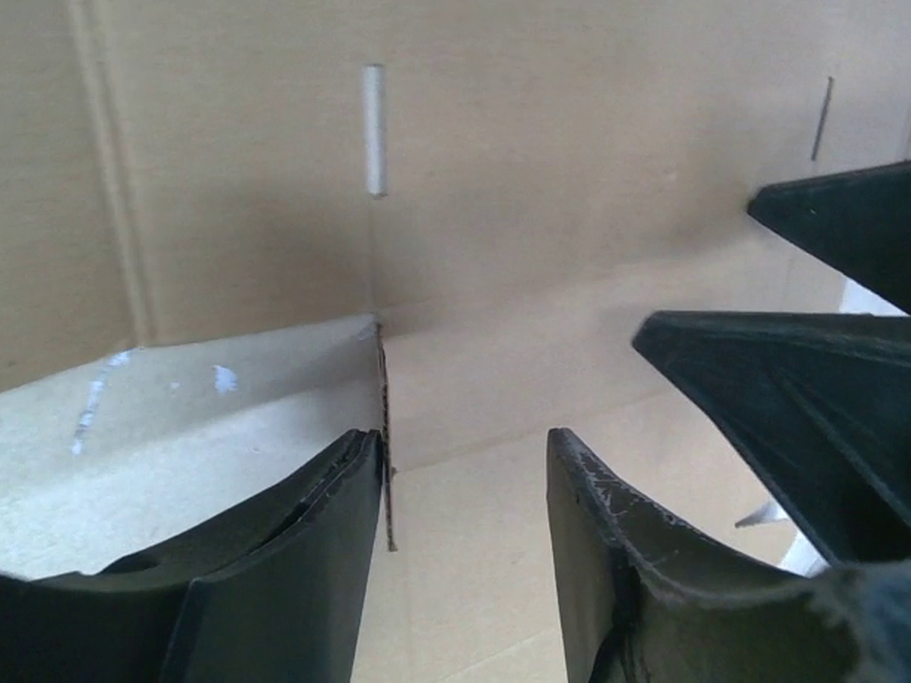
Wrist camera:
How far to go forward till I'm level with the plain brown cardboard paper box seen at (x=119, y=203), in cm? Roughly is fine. Around 2 centimetres forward.
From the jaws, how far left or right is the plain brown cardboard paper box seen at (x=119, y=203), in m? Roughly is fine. About 0.07 metres to the left.
